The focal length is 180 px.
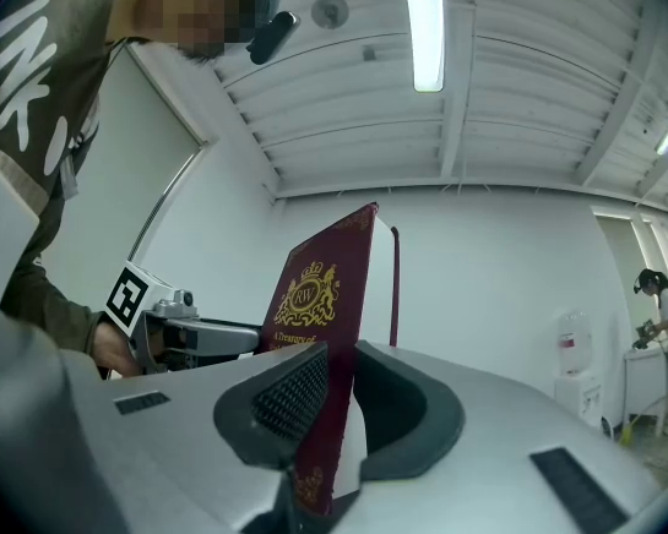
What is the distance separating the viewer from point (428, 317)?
1.272 meters

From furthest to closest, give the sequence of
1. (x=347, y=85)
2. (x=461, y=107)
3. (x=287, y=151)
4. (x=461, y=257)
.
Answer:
(x=287, y=151) > (x=461, y=257) > (x=347, y=85) > (x=461, y=107)

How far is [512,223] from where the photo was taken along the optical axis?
4.236ft

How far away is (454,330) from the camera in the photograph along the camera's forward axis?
118.5 cm

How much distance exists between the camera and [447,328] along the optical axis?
3.943ft

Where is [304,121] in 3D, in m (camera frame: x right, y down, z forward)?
(-0.265, -1.239, 1.311)

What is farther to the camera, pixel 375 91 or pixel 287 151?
pixel 287 151

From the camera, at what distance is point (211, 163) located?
1.180 m

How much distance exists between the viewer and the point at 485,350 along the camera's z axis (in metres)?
1.053

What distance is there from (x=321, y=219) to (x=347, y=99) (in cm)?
112.4

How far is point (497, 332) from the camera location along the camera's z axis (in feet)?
3.505

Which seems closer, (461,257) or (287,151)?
(461,257)

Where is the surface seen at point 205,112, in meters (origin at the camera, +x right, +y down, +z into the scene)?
(-0.987, -1.135, 0.956)

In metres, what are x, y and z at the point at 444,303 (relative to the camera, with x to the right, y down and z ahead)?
(0.832, 0.287, 1.273)

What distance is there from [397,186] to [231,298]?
1.982 m

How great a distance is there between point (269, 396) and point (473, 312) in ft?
5.170

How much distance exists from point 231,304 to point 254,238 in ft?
2.218

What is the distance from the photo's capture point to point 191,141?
3.618ft

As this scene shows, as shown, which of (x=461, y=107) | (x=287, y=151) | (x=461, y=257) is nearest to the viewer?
(x=461, y=107)

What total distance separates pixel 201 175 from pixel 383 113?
150.1cm

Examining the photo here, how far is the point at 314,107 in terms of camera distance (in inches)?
46.62

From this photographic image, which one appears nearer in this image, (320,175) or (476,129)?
(476,129)

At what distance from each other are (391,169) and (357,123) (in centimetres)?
58.4
